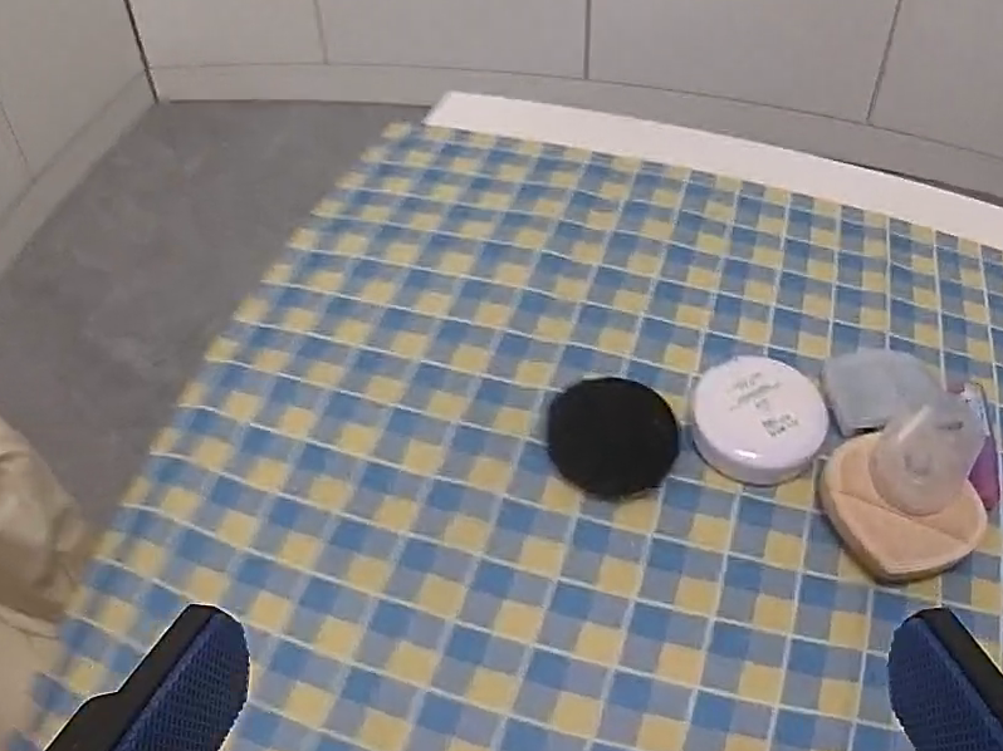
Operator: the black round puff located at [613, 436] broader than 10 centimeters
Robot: no
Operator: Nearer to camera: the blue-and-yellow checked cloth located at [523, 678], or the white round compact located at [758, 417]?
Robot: blue-and-yellow checked cloth
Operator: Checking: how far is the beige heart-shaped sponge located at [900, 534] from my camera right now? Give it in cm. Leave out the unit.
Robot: 26.7
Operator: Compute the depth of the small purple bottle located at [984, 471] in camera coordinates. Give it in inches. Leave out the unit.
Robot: 11.3
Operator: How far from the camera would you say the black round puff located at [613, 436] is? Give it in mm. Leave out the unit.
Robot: 300
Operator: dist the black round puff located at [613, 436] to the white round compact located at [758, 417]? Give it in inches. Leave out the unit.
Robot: 2.3
